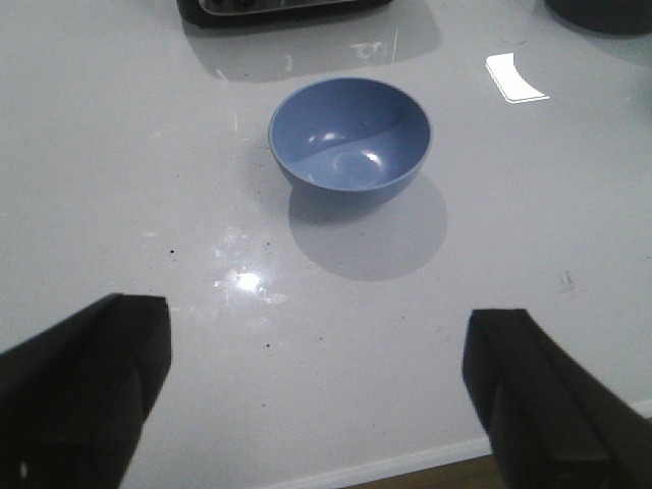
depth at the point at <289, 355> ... 35.5 centimeters
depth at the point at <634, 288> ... 37.6 centimeters
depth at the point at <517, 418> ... 8.1 centimeters
